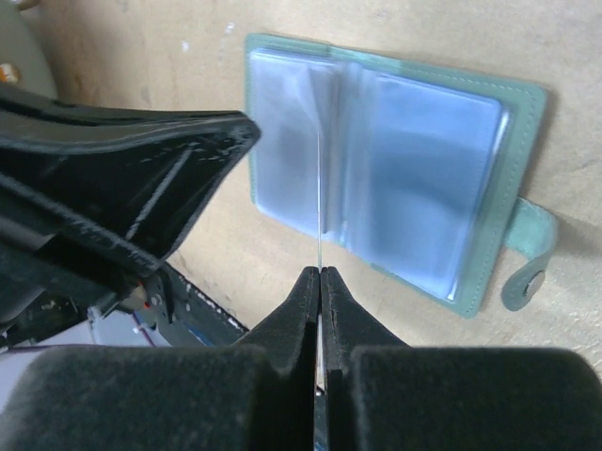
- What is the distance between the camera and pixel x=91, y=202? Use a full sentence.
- In this image, the depth of pixel x=91, y=202 is roughly 167 millimeters.
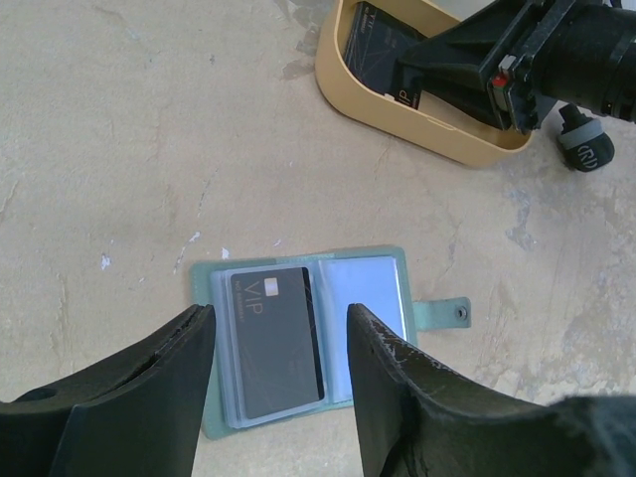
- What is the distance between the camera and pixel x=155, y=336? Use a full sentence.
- In this image, the depth of pixel x=155, y=336 is roughly 106 millimeters.
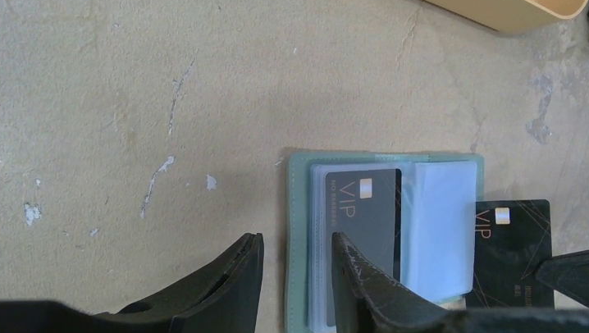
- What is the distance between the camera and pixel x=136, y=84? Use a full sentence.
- In this image, the depth of pixel x=136, y=84 is roughly 159 millimeters.
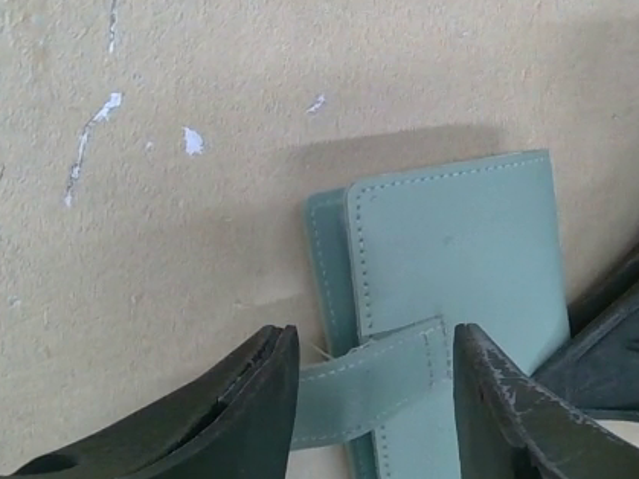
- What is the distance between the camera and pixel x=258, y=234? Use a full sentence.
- In this image, the depth of pixel x=258, y=234 is roughly 187 millimeters.
